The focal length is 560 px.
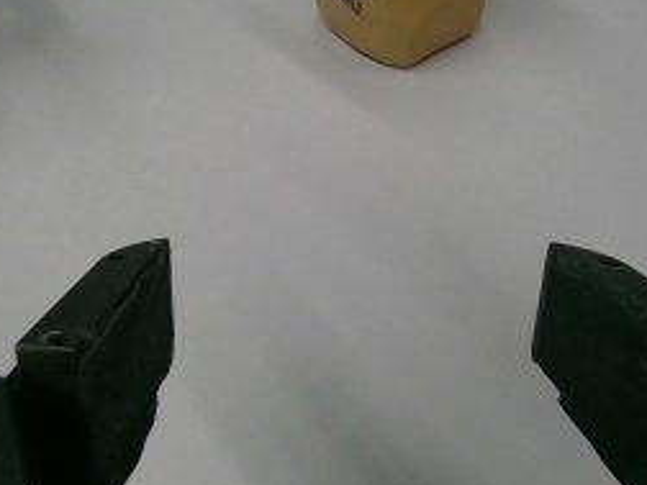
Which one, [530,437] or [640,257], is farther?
[640,257]

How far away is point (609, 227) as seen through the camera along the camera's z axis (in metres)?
0.199

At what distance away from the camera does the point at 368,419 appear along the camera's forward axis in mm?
169

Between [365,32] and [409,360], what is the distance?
0.158 metres

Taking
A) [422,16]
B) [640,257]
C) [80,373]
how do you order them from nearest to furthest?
[80,373]
[640,257]
[422,16]

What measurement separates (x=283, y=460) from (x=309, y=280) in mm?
62

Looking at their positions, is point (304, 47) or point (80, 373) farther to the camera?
point (304, 47)

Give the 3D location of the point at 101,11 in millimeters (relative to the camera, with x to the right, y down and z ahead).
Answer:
(-138, -143, 336)

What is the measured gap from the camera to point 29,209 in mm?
240

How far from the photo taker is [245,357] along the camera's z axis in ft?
0.610

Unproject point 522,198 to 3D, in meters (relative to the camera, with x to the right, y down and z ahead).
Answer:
(0.074, -0.016, 0.211)

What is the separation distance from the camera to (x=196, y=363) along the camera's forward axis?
0.187 m

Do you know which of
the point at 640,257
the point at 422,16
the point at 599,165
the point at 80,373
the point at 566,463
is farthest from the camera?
the point at 422,16

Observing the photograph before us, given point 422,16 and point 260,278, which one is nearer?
point 260,278

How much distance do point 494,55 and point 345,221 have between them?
119 millimetres

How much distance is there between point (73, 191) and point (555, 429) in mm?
210

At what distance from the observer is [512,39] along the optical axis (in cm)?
27.0

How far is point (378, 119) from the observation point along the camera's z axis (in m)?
0.247

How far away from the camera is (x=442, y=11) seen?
0.247 metres

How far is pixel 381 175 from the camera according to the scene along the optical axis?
0.744 ft

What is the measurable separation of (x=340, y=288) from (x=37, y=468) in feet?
0.446

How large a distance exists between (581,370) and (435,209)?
131mm

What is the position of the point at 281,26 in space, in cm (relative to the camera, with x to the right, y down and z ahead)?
(-2.3, -11.7, 30.0)
